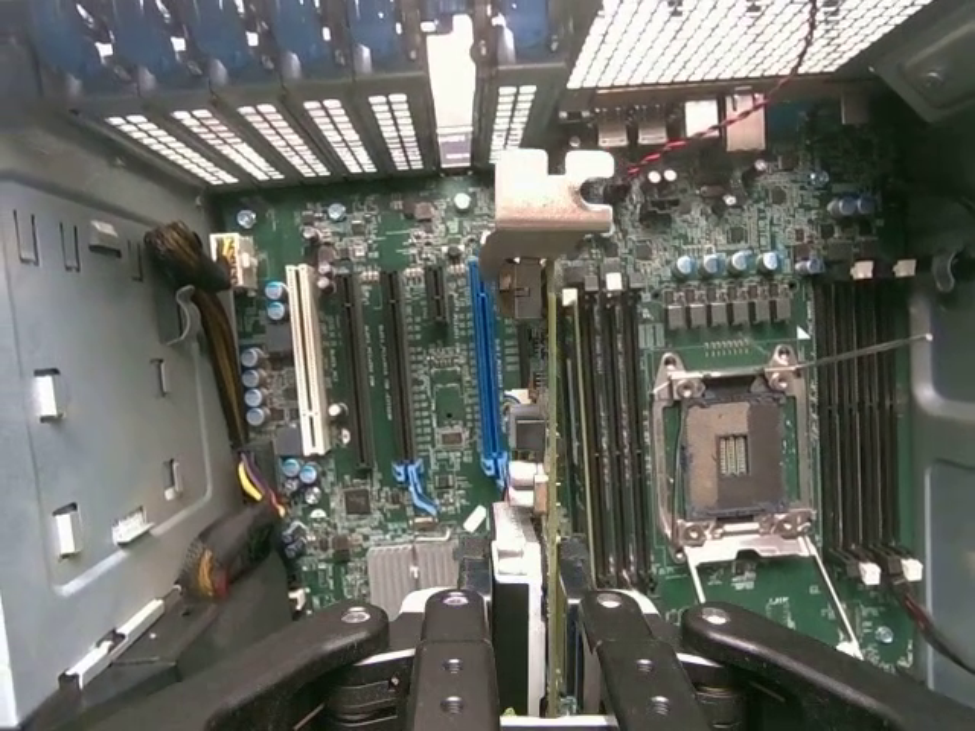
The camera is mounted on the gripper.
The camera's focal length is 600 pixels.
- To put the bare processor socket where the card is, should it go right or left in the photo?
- left
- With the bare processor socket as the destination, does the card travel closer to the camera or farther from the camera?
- farther
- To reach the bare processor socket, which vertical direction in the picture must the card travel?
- up
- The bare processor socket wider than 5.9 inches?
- no
